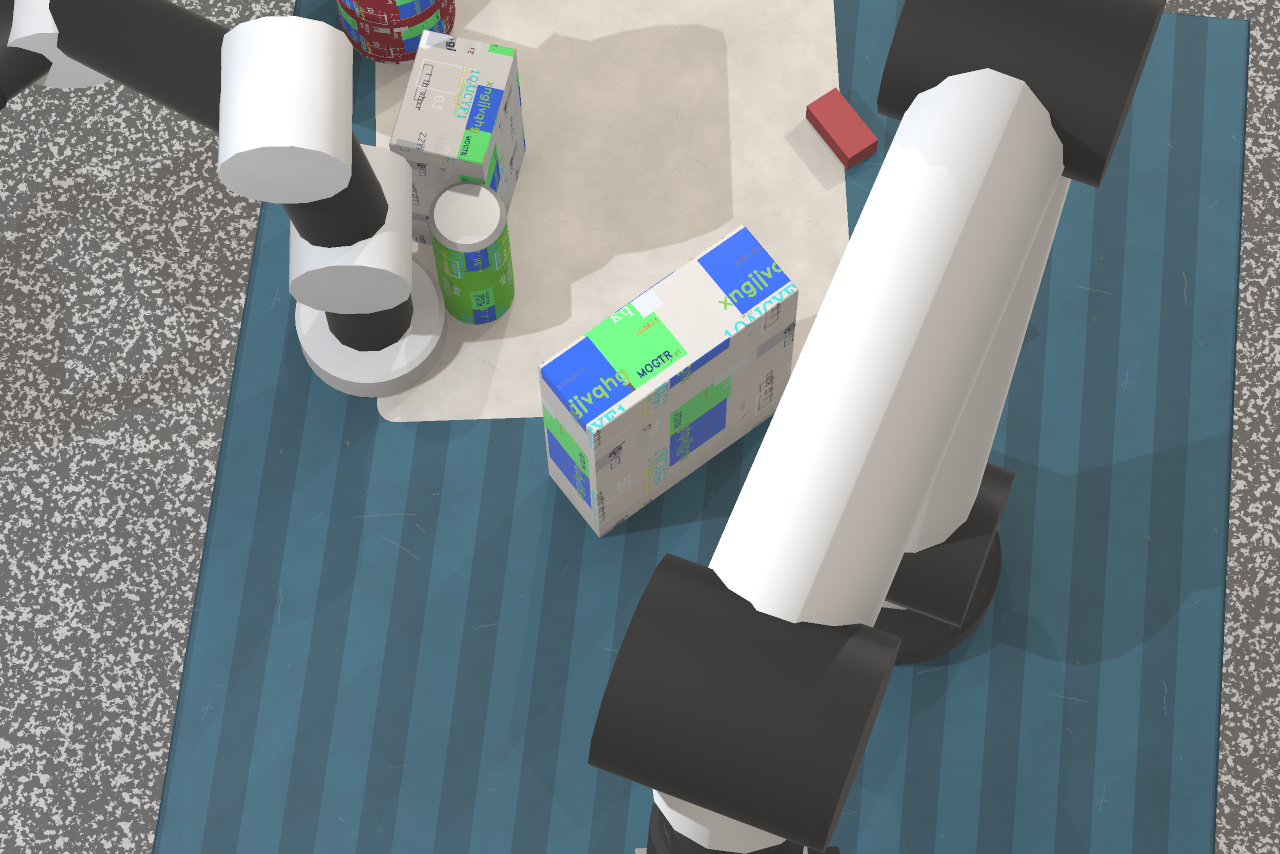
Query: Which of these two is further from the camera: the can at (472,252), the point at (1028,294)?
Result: The can at (472,252).
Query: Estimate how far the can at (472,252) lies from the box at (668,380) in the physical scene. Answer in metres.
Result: 0.2m.
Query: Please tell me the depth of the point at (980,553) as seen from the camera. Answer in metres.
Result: 2.0m.
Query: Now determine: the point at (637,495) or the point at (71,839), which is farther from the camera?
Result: The point at (71,839).
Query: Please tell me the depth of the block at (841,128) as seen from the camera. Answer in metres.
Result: 2.2m.
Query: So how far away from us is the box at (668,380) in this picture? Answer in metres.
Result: 2.0m.
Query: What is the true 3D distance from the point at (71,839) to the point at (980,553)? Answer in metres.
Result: 1.3m.
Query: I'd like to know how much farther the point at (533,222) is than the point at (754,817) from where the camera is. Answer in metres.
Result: 0.8m.
